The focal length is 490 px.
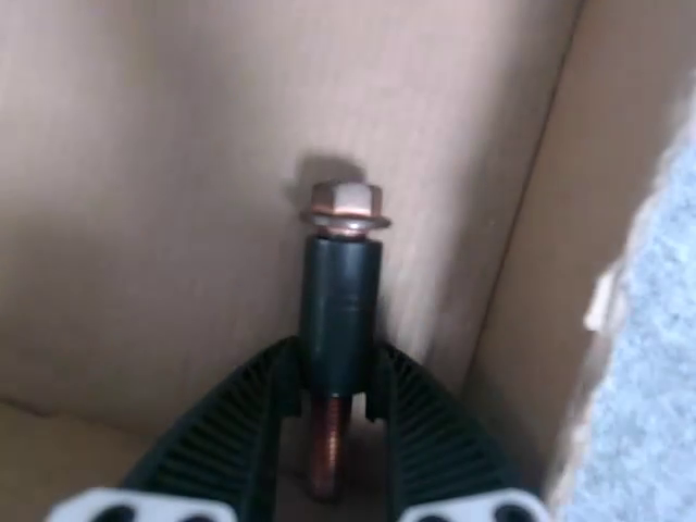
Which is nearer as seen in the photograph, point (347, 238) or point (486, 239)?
point (347, 238)

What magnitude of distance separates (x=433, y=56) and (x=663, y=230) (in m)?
0.083

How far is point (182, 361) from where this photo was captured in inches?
5.00

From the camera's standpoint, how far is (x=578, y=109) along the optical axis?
125 mm

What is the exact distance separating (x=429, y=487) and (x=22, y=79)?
0.456 feet

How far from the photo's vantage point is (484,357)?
13.0cm

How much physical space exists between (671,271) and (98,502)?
149 millimetres

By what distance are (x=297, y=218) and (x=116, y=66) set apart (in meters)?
0.062

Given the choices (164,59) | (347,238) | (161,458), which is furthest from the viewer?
(164,59)

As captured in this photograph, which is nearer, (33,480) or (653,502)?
(33,480)

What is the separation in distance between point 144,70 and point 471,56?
90 mm

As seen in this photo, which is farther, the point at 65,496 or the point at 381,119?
the point at 381,119

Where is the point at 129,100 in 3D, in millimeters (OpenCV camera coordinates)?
(-61, -43, 130)

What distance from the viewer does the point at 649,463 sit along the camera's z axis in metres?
0.136

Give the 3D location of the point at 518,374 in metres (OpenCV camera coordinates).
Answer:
(0.036, 0.026, 0.113)

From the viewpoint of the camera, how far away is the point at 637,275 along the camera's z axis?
141 mm

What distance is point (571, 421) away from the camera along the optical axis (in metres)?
0.094

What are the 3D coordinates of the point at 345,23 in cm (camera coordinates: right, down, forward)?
(-0.4, -6.6, 13.7)

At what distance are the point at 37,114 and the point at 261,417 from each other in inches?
3.91

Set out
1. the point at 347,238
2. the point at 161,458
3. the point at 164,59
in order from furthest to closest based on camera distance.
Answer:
the point at 164,59, the point at 347,238, the point at 161,458

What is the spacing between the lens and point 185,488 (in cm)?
7.8

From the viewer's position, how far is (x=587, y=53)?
12.8 centimetres

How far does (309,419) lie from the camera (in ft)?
0.415
